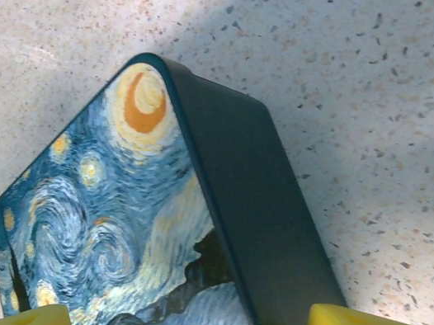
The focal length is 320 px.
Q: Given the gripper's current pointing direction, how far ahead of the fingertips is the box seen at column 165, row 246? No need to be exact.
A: 0.02 m in the pointing direction.
